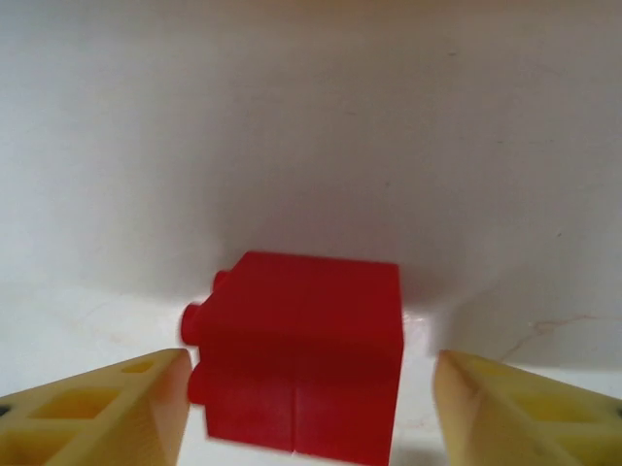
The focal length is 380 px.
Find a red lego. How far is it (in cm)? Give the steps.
Pixel: (301, 349)
Opposite edges: (198, 348), (401, 366)
Apparent size = √((401 - 198)² + (366 - 348)²) = 204 px
Actual size ≈ 3.8 cm
Distance = focal length × actual size / apparent size = 380 × 3.8 / 204 = 7.1 cm
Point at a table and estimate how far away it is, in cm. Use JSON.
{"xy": [311, 116], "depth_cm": 8.4}
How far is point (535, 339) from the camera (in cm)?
9.4
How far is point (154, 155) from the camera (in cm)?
9.4
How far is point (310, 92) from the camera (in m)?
0.082
